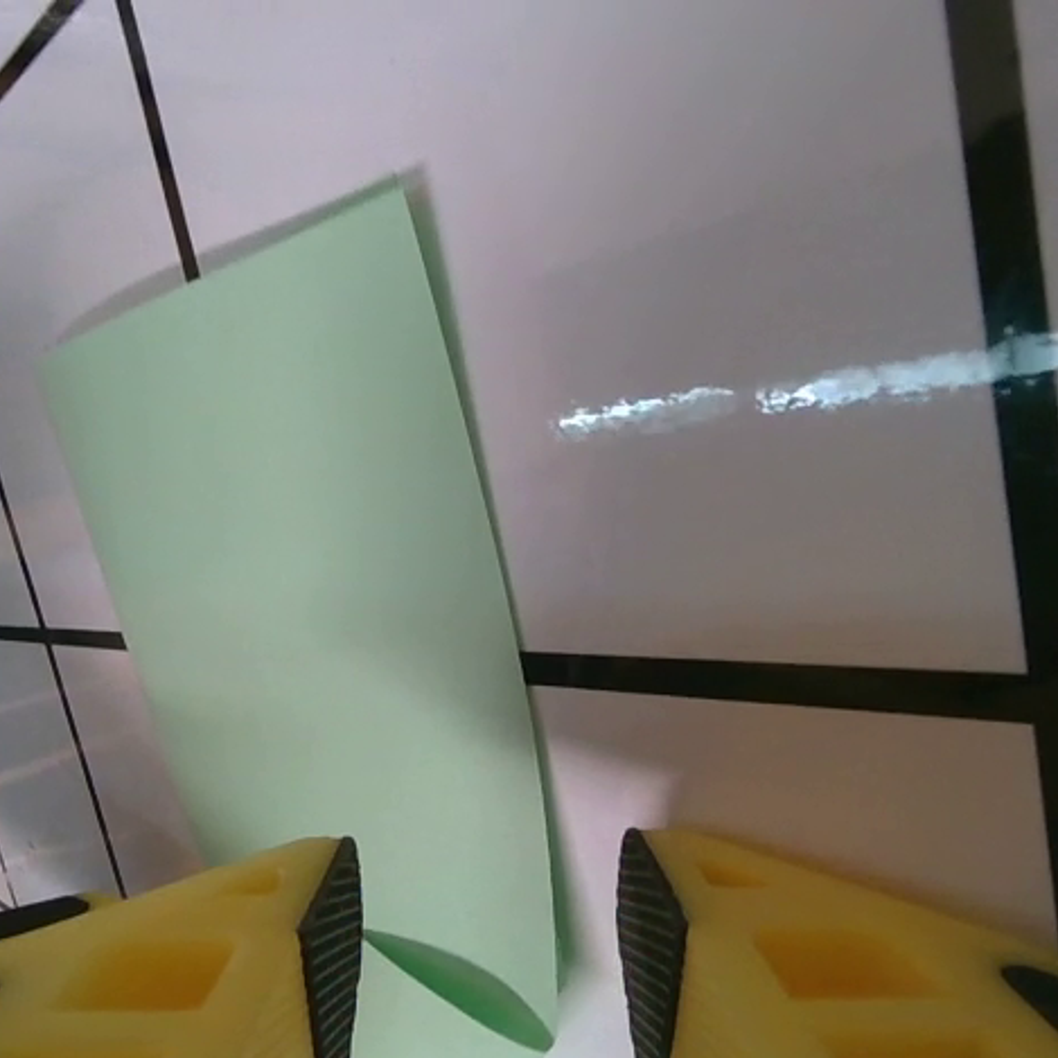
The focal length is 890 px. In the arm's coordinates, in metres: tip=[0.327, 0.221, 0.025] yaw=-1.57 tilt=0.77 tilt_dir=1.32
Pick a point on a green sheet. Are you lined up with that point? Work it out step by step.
Green sheet: pixel (262, 429)
Where the gripper would land if lowered vertically: (572, 822)
Offset right in the picture ≈ -0.052 m
Offset up in the picture ≈ 0.041 m
Picture right, in the arm's axes = (cos(yaw), sin(yaw)) = (cos(-1.57), sin(-1.57)) = (0.001, -1.000)
Picture up, in the arm's axes = (-sin(yaw), cos(yaw)) = (1.000, 0.001)
Move = offset right * picture right + offset up * picture up = -0.052 * (0.001, -1.000) + 0.041 * (1.000, 0.001) = (0.041, 0.052) m
New position = tip + move = (0.327, 0.221) + (0.041, 0.052) = (0.368, 0.273) m
Distance to move = sqrt(0.041^2 + 0.052^2) = 0.066 m
Lined up (within 0.02 m)? 0.066 >= 0.02, so no
